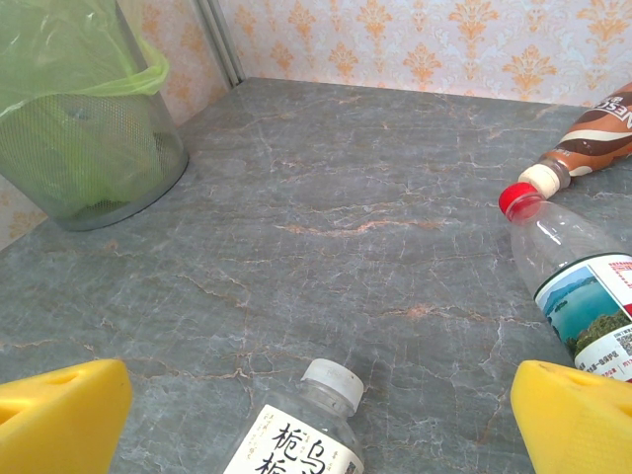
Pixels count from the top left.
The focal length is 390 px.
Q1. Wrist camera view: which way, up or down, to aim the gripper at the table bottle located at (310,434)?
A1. Shift down, then it points at the table bottle located at (310,434).

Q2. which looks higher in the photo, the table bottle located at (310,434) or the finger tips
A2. In the photo, the finger tips appear higher than the table bottle located at (310,434).

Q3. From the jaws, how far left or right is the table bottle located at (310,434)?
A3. I'd say 6 millimeters to the left.

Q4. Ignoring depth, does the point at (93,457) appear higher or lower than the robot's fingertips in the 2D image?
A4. The point at (93,457) is lower in the 2D image.

